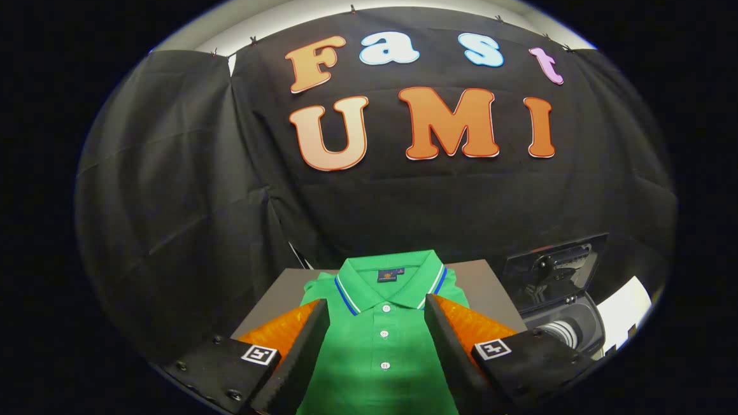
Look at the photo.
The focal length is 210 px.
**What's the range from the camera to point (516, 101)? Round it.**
approx. 56 cm

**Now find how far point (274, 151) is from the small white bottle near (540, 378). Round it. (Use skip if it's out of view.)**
skip

